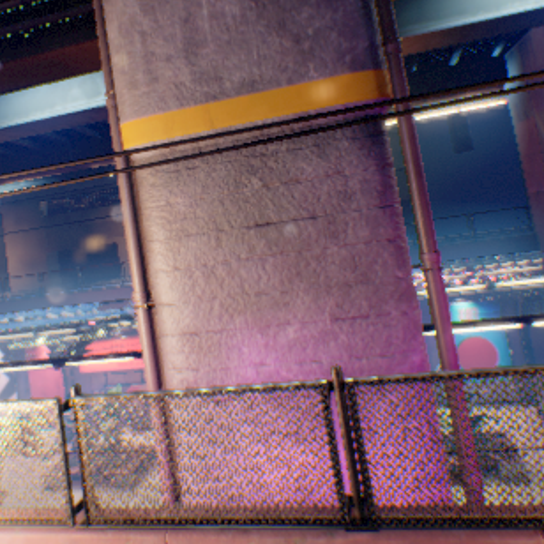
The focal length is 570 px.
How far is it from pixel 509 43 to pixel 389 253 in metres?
22.4

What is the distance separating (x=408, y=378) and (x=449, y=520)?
3.57ft

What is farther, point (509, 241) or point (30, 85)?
point (509, 241)

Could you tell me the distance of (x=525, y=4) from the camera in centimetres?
1457

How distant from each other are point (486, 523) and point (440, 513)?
476 millimetres

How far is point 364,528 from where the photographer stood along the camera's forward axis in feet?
17.1

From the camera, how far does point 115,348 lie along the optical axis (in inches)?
1181

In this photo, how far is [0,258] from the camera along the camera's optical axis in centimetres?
5688

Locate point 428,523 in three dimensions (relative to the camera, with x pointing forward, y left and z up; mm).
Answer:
(5023, -1156, -1891)

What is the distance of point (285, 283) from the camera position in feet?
21.8

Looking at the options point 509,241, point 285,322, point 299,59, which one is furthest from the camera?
point 509,241

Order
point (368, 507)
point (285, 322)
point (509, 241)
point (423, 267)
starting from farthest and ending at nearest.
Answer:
point (509, 241) > point (423, 267) > point (285, 322) > point (368, 507)

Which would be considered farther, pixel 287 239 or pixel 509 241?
pixel 509 241

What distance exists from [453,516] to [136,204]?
189 inches

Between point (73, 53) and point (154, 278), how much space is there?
713 centimetres

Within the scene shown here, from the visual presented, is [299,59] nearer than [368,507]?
No

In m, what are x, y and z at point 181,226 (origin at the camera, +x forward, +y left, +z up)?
(6.76, 1.13, 0.57)

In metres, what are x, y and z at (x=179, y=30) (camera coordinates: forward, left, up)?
(6.39, 1.13, 2.93)

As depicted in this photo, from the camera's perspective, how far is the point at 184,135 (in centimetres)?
655

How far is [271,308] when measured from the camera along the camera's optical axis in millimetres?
6720

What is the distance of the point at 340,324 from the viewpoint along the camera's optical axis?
6.63 meters

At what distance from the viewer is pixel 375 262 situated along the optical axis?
21.3 ft

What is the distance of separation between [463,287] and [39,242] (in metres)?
45.3
